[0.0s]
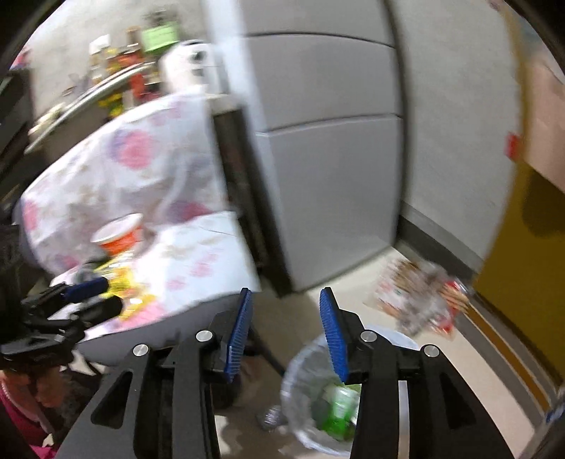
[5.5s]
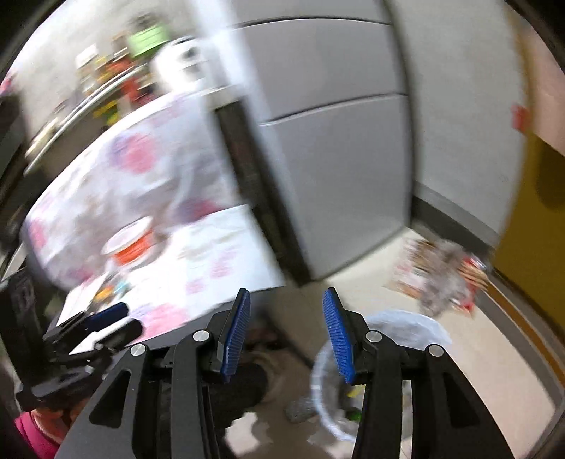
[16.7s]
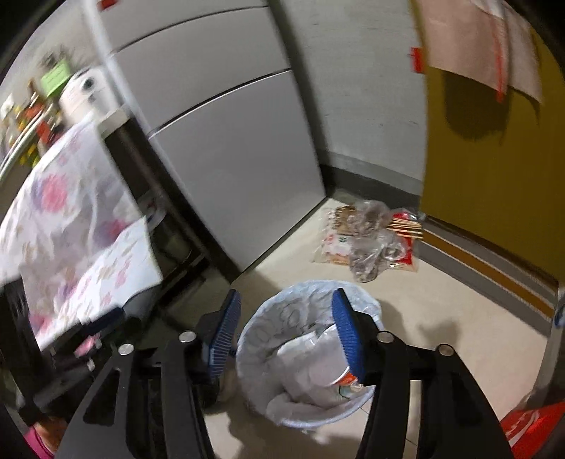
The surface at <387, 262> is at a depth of 0.662 meters.
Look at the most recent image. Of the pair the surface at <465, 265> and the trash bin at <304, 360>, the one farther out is the surface at <465, 265>.
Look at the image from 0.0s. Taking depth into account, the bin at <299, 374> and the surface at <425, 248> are 0.788 meters apart.
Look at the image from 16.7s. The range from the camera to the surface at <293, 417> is 0.269 meters.
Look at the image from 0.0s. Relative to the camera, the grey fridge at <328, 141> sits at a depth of 0.557 meters.
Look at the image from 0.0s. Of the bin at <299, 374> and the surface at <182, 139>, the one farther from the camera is the surface at <182, 139>.
